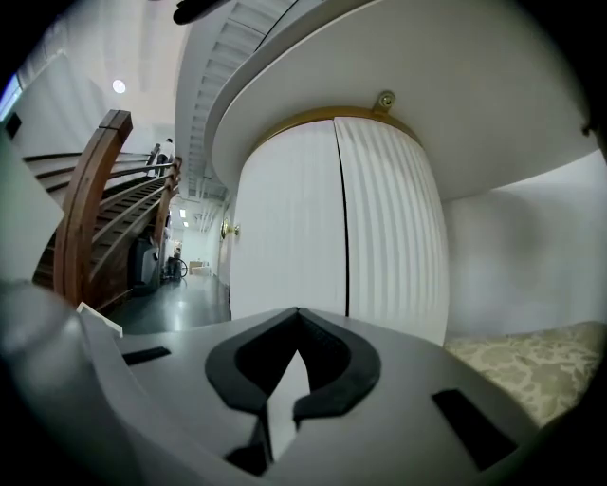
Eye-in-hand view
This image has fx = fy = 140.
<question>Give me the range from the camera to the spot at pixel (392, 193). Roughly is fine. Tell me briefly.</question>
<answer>Estimated at 4 inches.</answer>
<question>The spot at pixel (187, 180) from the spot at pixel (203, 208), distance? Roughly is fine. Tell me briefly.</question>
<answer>Approximately 34 inches.</answer>
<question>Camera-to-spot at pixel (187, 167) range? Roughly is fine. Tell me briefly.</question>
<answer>96 inches, roughly.</answer>
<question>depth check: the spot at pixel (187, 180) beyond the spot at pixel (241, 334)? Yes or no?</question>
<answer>yes</answer>
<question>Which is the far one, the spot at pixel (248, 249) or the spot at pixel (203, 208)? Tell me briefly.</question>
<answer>Probably the spot at pixel (203, 208).</answer>
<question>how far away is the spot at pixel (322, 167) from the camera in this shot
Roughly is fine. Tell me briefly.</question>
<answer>Estimated at 5 inches.</answer>
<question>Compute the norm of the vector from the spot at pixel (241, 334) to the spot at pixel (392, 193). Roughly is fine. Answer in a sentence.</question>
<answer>I get 6 inches.</answer>
